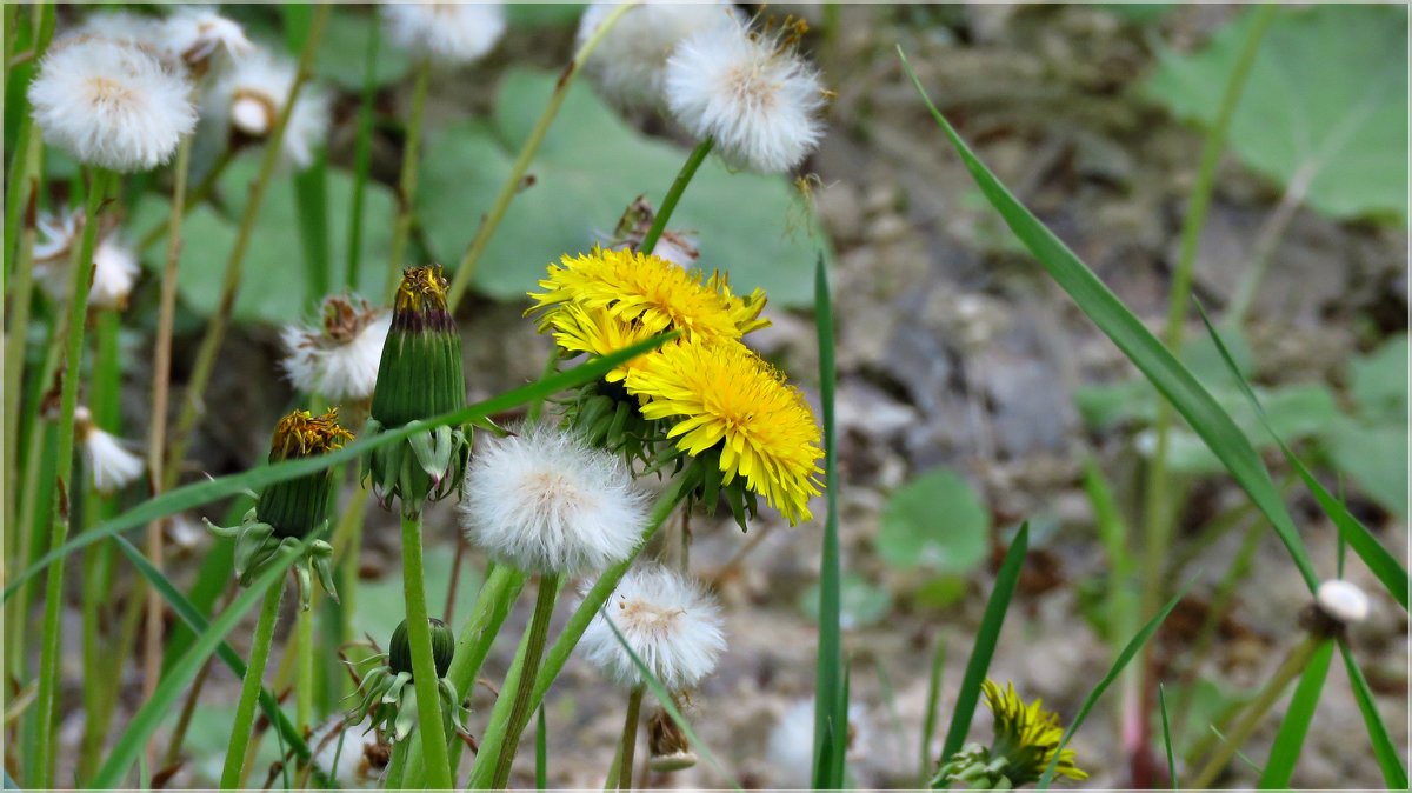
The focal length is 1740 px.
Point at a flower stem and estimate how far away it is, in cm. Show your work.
Position in the image: (61, 481)
Opposite edges: (40, 786), (94, 168)
Size in pixels = √((94 − 40)² + (786 − 168)²) = 620 px
Real size ≈ 12.4 cm
Depth = focal length × real size ÷ size in pixels = 1740 × 12.4 ÷ 620 = 34.8 cm
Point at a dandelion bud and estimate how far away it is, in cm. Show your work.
Position in the image: (419, 395)
Opposite edges: (414, 511), (425, 268)
Size in pixels = √((425 − 414)² + (511 − 268)²) = 243 px
Real size ≈ 3.6 cm
Depth = focal length × real size ÷ size in pixels = 1740 × 3.6 ÷ 243 = 25.8 cm
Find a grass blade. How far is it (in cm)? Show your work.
Position in the image: (1136, 347)
Opposite edges: (898, 51), (1318, 585)
Size in pixels = √((1318 − 898)² + (585 − 51)²) = 679 px
Real size ≈ 11.6 cm
Depth = focal length × real size ÷ size in pixels = 1740 × 11.6 ÷ 679 = 29.7 cm
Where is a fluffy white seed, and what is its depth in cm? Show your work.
Position in the image: (551, 502)
Opposite edges: (465, 484), (645, 522)
Size in pixels = √((645 − 465)² + (522 − 484)²) = 184 px
Real size ≈ 2.9 cm
Depth = focal length × real size ÷ size in pixels = 1740 × 2.9 ÷ 184 = 27.4 cm
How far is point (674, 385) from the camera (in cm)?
27.5
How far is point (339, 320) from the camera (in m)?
0.363
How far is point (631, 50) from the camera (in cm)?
40.6
